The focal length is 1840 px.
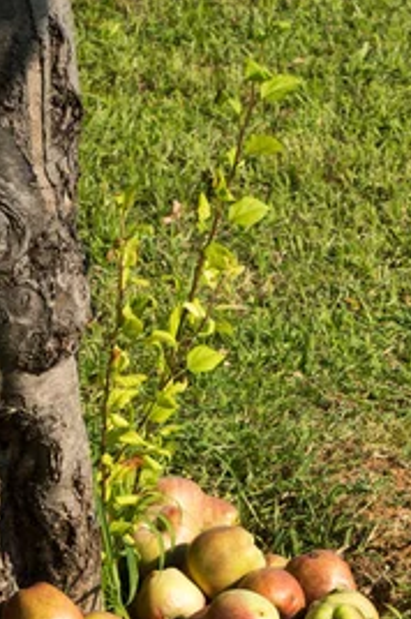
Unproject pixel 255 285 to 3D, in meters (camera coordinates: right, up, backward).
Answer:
(0.14, 0.07, -5.04)

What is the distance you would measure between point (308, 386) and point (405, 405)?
0.25 meters

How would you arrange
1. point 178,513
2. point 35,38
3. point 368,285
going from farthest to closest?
1. point 368,285
2. point 178,513
3. point 35,38

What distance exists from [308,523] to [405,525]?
0.22 m

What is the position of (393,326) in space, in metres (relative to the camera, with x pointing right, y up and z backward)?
(0.50, -0.05, -4.85)

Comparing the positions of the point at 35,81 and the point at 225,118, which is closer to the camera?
the point at 35,81

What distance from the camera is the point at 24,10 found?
3252mm

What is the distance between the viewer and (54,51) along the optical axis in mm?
3317

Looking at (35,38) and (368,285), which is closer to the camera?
(35,38)

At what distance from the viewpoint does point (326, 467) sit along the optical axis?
4.28 metres

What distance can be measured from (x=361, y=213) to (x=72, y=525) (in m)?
1.97

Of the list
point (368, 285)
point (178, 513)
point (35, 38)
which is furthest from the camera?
point (368, 285)

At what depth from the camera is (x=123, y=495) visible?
383 centimetres

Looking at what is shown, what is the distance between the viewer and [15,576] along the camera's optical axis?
372 centimetres

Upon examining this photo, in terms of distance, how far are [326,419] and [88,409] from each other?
2.08ft

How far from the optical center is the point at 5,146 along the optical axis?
3.33 metres

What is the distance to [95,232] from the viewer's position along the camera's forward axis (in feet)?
17.0

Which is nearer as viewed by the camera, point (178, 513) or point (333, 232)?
point (178, 513)

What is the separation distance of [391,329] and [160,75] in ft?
5.13

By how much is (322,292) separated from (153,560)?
1268 mm

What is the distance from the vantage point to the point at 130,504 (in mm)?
3819

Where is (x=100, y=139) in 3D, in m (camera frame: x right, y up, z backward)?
(-0.32, 0.51, -5.62)

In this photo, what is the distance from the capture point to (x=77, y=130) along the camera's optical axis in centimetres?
343
